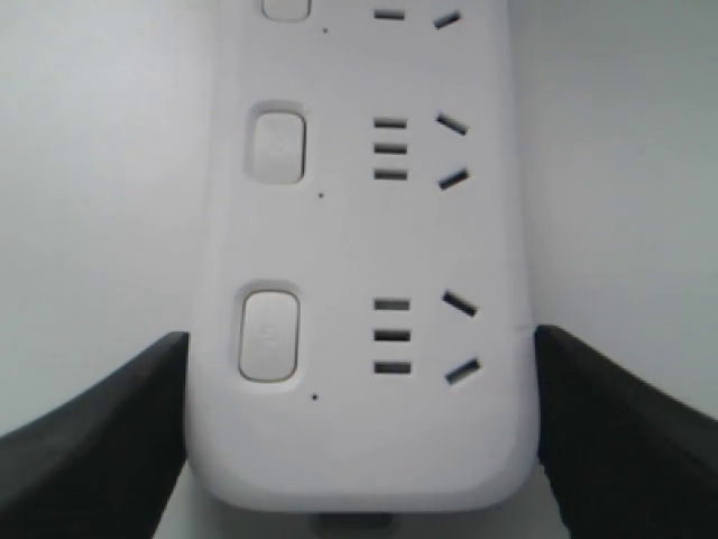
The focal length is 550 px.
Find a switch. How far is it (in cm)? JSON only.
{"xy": [270, 325], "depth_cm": 10.1}
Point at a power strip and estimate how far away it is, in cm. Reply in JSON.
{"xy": [362, 376], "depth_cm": 9.9}
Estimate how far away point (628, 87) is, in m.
0.162
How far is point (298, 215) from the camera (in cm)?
10.7
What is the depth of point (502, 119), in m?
0.117
